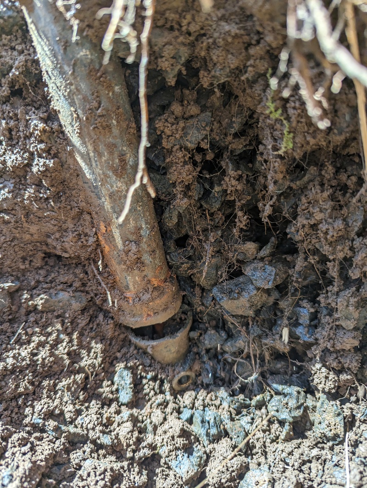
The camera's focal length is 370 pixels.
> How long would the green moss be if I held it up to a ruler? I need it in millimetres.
76
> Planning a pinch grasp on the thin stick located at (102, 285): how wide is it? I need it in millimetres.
4
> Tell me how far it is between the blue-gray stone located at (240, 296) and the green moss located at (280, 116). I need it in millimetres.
214
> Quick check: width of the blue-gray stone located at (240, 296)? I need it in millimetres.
65
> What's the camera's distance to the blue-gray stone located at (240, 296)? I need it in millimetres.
457
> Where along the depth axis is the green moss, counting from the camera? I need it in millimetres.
341
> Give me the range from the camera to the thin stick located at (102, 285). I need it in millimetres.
456
